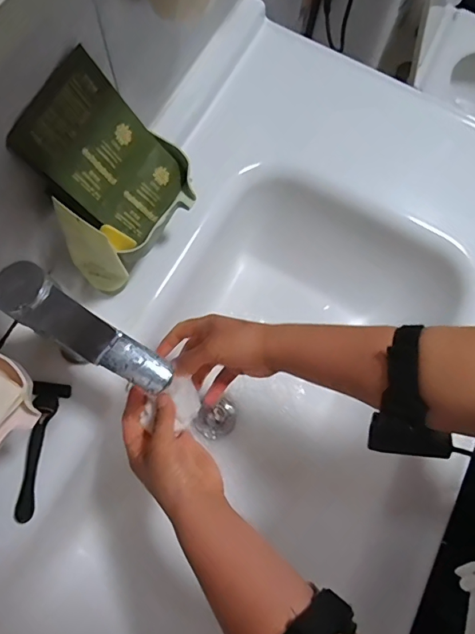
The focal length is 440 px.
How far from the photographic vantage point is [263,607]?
31.9cm

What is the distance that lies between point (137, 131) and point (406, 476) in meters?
0.456

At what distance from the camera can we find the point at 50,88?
34.8cm

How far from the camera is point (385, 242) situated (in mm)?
593

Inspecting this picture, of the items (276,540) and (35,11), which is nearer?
(35,11)

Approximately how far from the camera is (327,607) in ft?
1.081

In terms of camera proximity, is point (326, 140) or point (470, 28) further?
point (470, 28)

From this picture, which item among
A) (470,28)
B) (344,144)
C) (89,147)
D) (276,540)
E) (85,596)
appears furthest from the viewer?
(470,28)

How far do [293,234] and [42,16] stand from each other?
38.7 cm

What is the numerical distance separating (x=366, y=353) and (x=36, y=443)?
0.340 metres

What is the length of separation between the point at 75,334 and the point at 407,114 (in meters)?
0.576

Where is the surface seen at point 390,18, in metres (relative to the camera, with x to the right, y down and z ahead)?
(0.304, -0.593, 0.885)

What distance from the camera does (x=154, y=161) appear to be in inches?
17.21

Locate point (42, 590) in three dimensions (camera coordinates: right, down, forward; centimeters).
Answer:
(-20.7, 28.9, 47.0)

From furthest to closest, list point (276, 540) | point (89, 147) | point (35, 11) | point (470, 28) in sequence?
point (470, 28) > point (276, 540) > point (89, 147) > point (35, 11)

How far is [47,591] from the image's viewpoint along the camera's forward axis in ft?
1.553

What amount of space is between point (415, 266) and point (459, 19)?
3.080ft

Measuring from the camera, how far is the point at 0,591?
443 millimetres

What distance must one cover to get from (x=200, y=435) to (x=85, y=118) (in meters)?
0.417

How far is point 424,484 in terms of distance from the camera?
0.487m

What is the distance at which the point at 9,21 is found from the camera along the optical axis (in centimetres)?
30.8

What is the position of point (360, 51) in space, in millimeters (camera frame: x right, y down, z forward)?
(258, -558, 935)

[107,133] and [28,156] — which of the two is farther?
[107,133]
